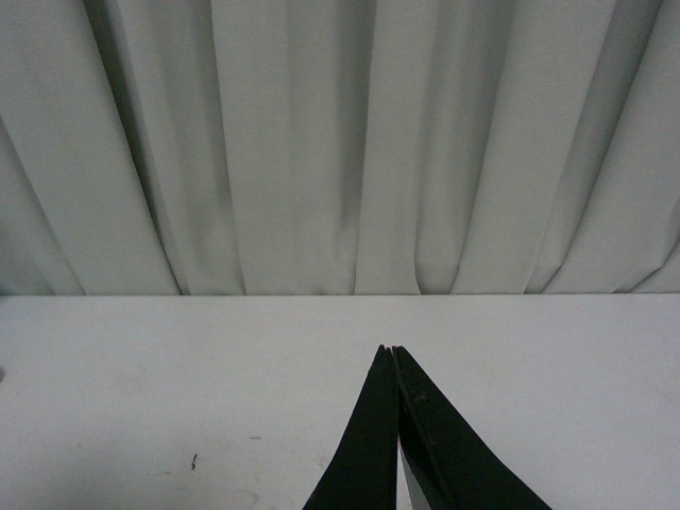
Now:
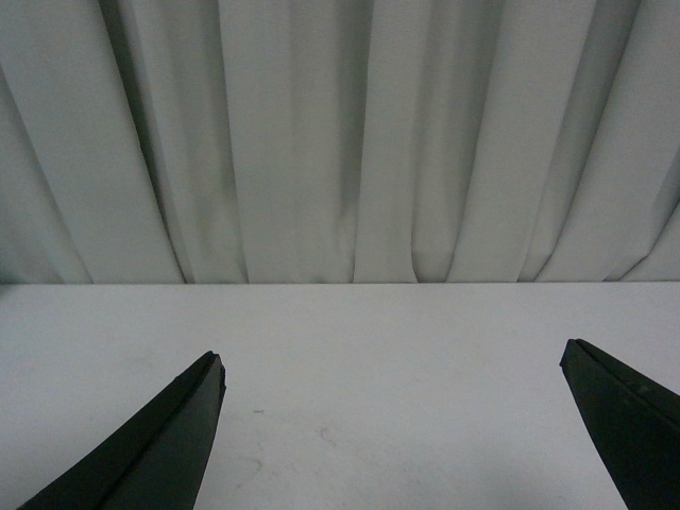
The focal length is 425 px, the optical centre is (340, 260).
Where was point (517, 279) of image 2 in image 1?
[525, 291]
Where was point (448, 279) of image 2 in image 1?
[453, 291]
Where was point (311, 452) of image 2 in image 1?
[311, 483]
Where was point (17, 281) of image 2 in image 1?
[6, 292]
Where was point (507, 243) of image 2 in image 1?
[515, 255]
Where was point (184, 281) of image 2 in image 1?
[179, 292]
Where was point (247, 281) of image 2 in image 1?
[244, 292]
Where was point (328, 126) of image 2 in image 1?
[329, 135]
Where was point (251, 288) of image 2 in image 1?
[248, 300]
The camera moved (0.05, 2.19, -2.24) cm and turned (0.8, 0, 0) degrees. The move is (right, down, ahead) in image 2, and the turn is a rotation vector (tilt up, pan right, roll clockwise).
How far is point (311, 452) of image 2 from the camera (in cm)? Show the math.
In image 1: (311, 483)
Lens distortion: small
Without the rotation = (311, 483) rotated by (-0.8, 0, 0) degrees = (311, 491)
Shift in y = 491 - 452 = 39 px
Pixels from centre = 491 - 260 = 231 px
Depth = (focal length · move down - pixels from centre · move ahead) / shift = (425 · 2.19 - 231 · (-2.24)) / 39 = (930.75 - (-517.44)) / 39 = 1448.19 / 39 = 37.1 cm
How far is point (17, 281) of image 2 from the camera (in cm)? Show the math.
In image 1: (6, 292)
Lens distortion: small
Without the rotation = (6, 292) rotated by (-0.8, 0, 0) degrees = (6, 298)
Shift in y = 298 - 281 = 17 px
Pixels from centre = 298 - 260 = 38 px
Depth = (focal length · move down - pixels from centre · move ahead) / shift = (425 · 2.19 - 38 · (-2.24)) / 17 = (930.75 - (-85.12)) / 17 = 1015.87 / 17 = 59.8 cm
